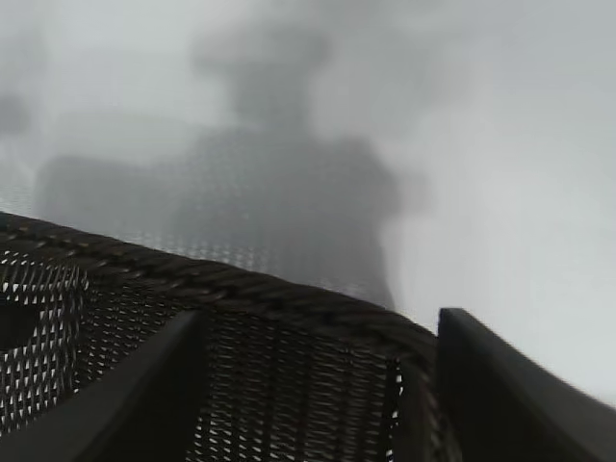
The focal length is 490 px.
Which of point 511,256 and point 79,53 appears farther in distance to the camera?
point 79,53

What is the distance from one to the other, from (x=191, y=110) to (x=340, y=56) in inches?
4.73

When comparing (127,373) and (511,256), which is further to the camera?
(511,256)

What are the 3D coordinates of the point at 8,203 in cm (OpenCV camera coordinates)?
(-25.7, -1.4, 42.2)

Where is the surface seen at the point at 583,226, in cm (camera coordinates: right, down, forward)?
(16.1, 0.4, 29.4)

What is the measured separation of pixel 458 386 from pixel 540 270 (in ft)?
0.725

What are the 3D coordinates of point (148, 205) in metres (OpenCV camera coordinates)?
(-0.125, -0.011, 0.379)

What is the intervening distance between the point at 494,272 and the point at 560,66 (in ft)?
0.438

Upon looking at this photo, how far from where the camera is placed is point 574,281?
11.51 inches

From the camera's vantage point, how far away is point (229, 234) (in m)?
0.358

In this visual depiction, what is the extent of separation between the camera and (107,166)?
394mm

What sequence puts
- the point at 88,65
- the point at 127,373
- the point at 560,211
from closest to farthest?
the point at 127,373 → the point at 560,211 → the point at 88,65

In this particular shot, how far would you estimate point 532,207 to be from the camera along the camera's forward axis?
303 millimetres

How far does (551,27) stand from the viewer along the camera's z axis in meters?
0.312

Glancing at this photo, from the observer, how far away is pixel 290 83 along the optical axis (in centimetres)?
35.9

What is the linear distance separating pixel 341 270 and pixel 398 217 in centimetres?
5.3

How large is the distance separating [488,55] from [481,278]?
5.65 inches

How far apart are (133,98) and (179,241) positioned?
0.403 ft

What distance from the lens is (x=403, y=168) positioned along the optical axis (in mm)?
329

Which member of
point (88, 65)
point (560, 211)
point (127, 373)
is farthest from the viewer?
point (88, 65)

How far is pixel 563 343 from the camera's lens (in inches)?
11.43

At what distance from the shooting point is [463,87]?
0.323 meters

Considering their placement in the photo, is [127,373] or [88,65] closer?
[127,373]
